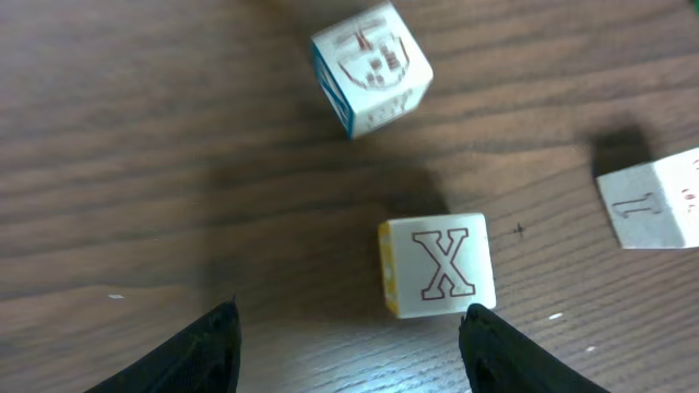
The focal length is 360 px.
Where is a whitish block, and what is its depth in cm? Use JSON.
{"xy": [435, 252], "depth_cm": 10.7}
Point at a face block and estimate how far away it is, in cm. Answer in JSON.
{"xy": [649, 191], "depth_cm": 12.1}
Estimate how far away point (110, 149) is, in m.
0.139
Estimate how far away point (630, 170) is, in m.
0.126
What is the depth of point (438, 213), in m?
0.141
